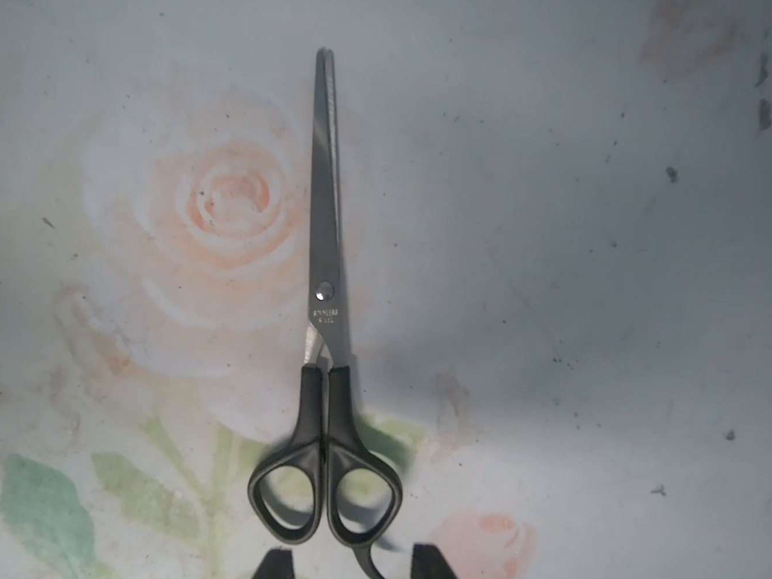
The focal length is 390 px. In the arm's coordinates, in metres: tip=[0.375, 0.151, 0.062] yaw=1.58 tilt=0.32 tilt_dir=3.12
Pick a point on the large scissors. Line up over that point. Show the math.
Large scissors: pixel (327, 451)
Going straight down, the gripper lands at: (340, 467)
Offset right in the image ≈ -0.005 m
Offset up in the image ≈ 0.005 m
Image right, in the arm's axes = (cos(yaw), sin(yaw)) = (cos(1.58), sin(1.58)) = (-0.009, 1.000)
Image up, in the arm's axes = (-sin(yaw), cos(yaw)) = (-1.000, -0.009)
Move = offset right · image right + offset up · image up = -0.005 · (-0.009, 1.000) + 0.005 · (-1.000, -0.009) = (-0.005, -0.005) m
New position = tip + move = (0.375, 0.151) + (-0.005, -0.005) = (0.370, 0.146) m
Length of the move = √((-0.005)² + (-0.005)²) = 0.007 m
Lined up before the move (within 0.02 m)? 0.007 < 0.02, so yes
